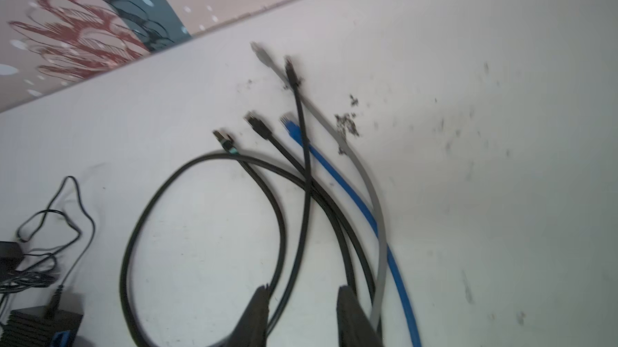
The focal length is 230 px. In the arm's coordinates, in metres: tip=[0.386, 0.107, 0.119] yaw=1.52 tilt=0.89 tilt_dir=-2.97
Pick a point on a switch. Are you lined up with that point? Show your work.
Switch: at (33, 340)
Going straight down, the gripper lands at: (335, 280)
Gap right in the image ≈ -0.293 m
Gap up in the image ≈ -0.051 m
Image right, in the arm's axes = (cos(yaw), sin(yaw)) = (cos(1.52), sin(1.52)) = (0.051, 0.999)
Image up, in the arm's axes = (-sin(yaw), cos(yaw)) = (-0.999, 0.051)
Move = gap right × image right + gap up × image up = -0.293 × (0.051, 0.999) + (-0.051) × (-0.999, 0.051) = (0.036, -0.295) m
New position = tip + move = (0.386, 0.107) + (0.036, -0.295) = (0.422, -0.188) m
Length of the move = √(0.036² + (-0.295)²) = 0.297 m
Lined up (within 0.02 m)? 0.297 ≥ 0.02, so no
